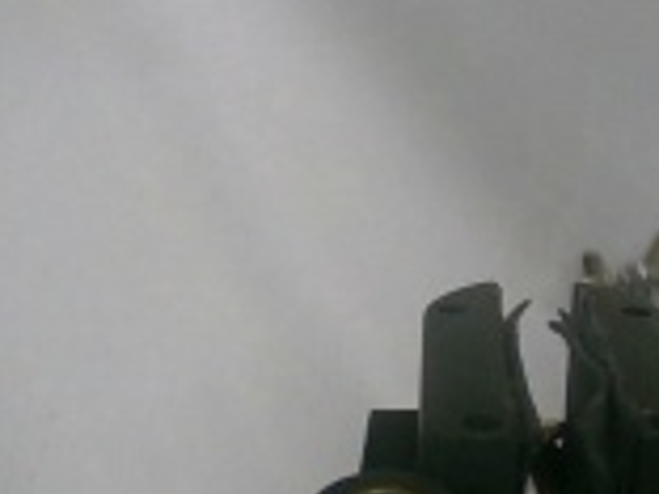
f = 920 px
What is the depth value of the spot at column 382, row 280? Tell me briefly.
Around 6.3 inches.
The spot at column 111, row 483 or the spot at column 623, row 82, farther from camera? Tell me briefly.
Probably the spot at column 623, row 82.
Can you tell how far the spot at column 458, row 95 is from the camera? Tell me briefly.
Depth: 7.2 inches.
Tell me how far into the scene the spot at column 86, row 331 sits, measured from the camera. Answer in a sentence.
It's roughly 6.4 inches from the lens.
